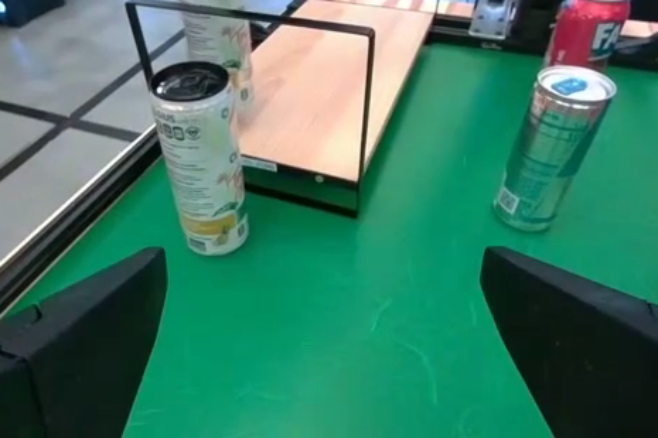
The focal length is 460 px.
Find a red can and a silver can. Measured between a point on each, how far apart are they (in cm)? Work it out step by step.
Red can: pixel (595, 12), depth ≈ 48.4 cm
Silver can: pixel (572, 91), depth ≈ 33.0 cm
Gap in the image plane ≈ 17.1 cm
Depth gap = 48.4 − 33.0 = 15.4 cm
Straight-line distance = √(gap in the image plane² + depth gap²) = √(17.1² + 15.4²) = 23.0 cm
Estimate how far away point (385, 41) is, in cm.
59.8
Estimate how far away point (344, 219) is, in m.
0.422
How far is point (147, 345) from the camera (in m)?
0.095
